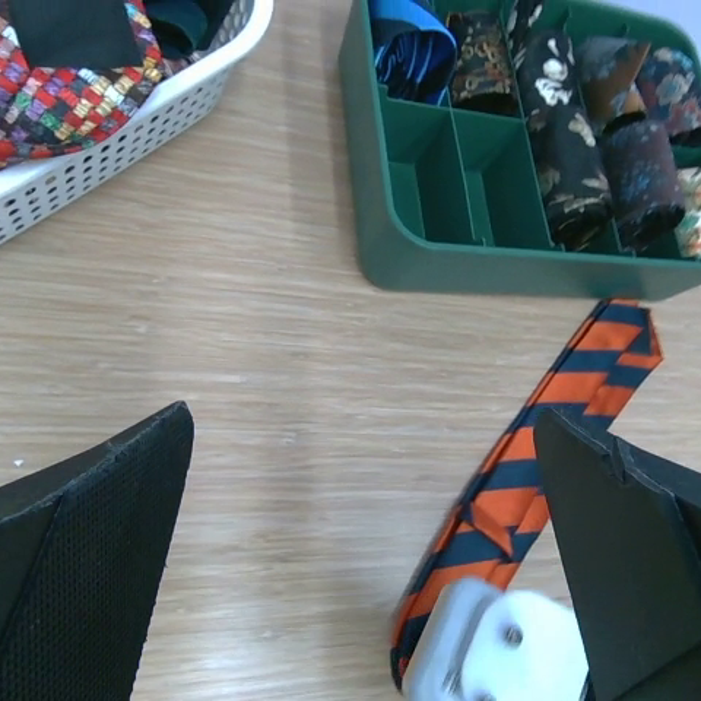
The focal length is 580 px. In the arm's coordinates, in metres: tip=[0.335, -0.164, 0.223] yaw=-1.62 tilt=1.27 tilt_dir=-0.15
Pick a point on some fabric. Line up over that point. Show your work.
Fabric: pixel (485, 539)
Where the gripper would land: (254, 509)
Error right in the picture ≈ 0.146 m
Error up in the picture ≈ -0.015 m
Picture right, in the arm's axes = (cos(yaw), sin(yaw)) = (cos(-1.62), sin(-1.62)) = (-0.049, -0.999)
Picture up, in the arm's axes = (-sin(yaw), cos(yaw)) = (0.999, -0.049)
Move = error right × picture right + error up × picture up = 0.146 × (-0.049, -0.999) + (-0.015) × (0.999, -0.049) = (-0.022, -0.145) m
Goal = tip + move = (0.335, -0.164) + (-0.022, -0.145) = (0.313, -0.309) m
Length of the move = √((-0.022)² + (-0.145)²) = 0.147 m
Lined up to begin with (within 0.02 m)? 0.147 ≥ 0.02, so no
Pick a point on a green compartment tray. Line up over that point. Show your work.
Green compartment tray: pixel (443, 175)
Where the gripper would land: (254, 509)
Error right in the picture ≈ 0.106 m
Error up in the picture ≈ 0.225 m
Picture right, in the arm's axes = (cos(yaw), sin(yaw)) = (cos(-1.62), sin(-1.62)) = (-0.049, -0.999)
Picture up, in the arm's axes = (-sin(yaw), cos(yaw)) = (0.999, -0.049)
Move = error right × picture right + error up × picture up = 0.106 × (-0.049, -0.999) + 0.225 × (0.999, -0.049) = (0.220, -0.117) m
Goal = tip + move = (0.335, -0.164) + (0.220, -0.117) = (0.555, -0.281) m
Length of the move = √(0.220² + (-0.117)²) = 0.249 m
Lined up to begin with (within 0.02 m)? 0.249 ≥ 0.02, so no
